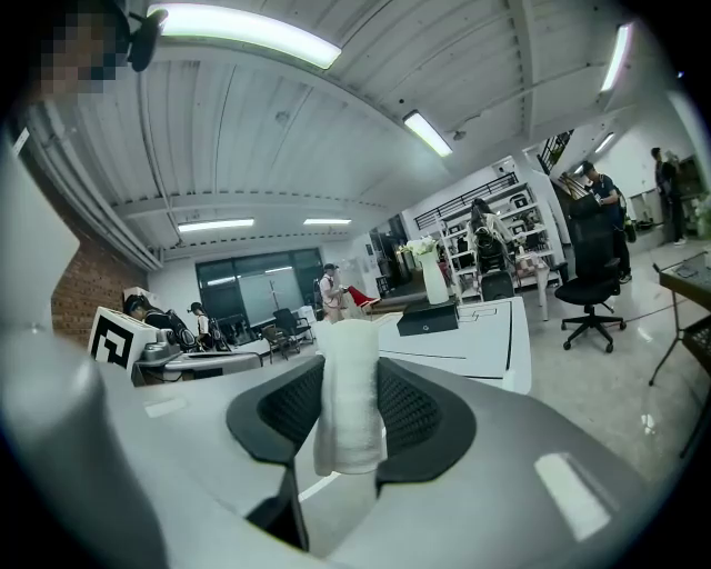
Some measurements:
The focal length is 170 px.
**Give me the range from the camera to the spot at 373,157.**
2365 mm

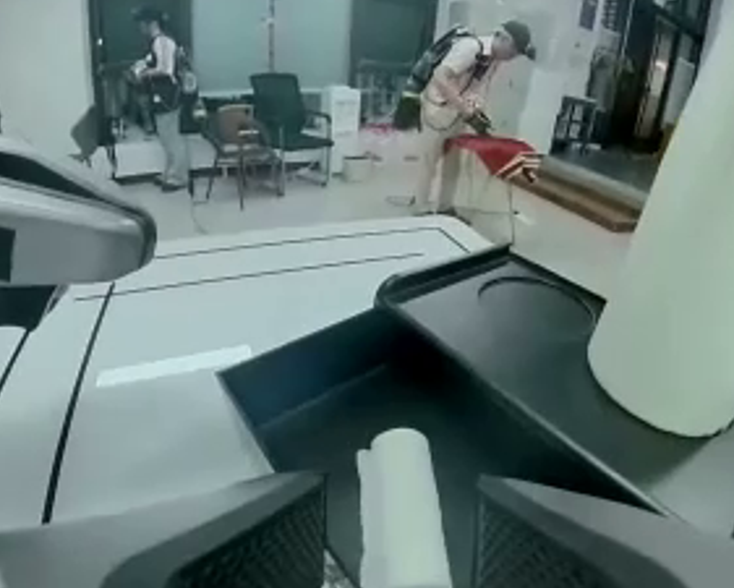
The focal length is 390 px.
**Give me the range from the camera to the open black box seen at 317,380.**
260 mm

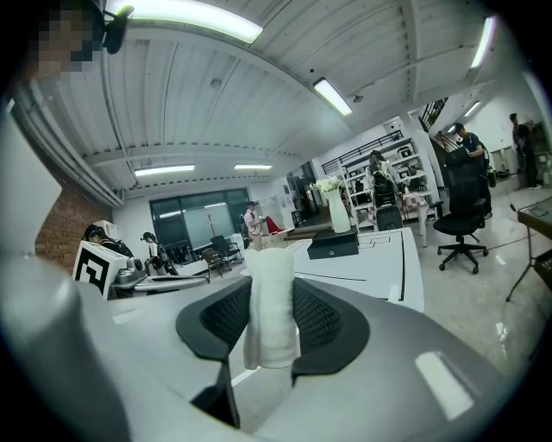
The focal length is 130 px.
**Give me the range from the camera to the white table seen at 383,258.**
386 mm

